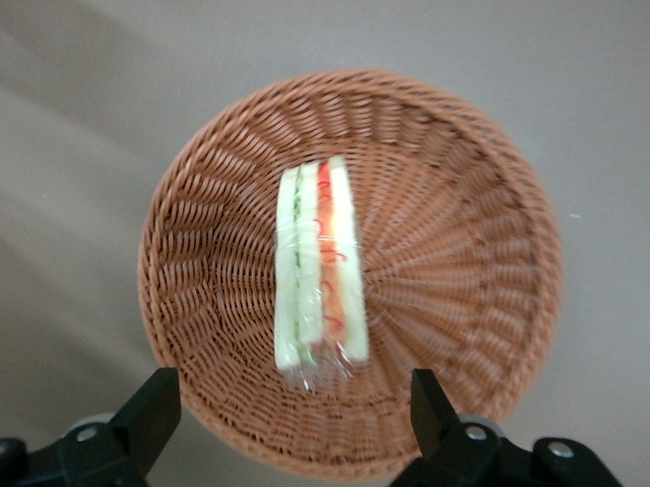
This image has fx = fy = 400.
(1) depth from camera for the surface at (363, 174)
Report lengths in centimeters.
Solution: 29.8 cm.
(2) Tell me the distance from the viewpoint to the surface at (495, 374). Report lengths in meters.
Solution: 0.290 m.
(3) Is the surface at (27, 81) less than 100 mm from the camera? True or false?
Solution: False.
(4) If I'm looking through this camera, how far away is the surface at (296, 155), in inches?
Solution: 11.6 in.
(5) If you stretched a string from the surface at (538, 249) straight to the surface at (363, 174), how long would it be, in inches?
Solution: 5.2 in.
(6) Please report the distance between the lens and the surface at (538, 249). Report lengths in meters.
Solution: 0.262 m.
